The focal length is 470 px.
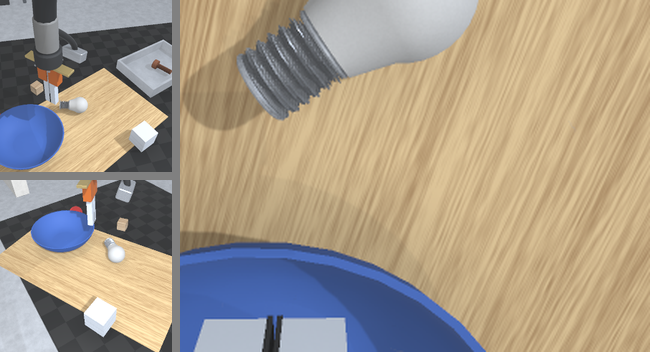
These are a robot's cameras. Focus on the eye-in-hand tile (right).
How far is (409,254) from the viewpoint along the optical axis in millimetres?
200

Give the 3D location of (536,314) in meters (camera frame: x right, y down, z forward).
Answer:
(0.049, 0.057, 0.223)

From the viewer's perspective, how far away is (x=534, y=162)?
0.19 meters

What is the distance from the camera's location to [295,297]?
193mm

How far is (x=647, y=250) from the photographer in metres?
0.22

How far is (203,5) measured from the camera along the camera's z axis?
145 mm

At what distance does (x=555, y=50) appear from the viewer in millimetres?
177

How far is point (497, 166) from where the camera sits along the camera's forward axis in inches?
7.55

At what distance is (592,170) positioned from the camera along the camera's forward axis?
0.20 m

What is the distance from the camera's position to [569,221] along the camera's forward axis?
0.681 ft

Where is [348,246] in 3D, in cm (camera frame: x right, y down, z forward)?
(-2.8, 2.8, 19.3)
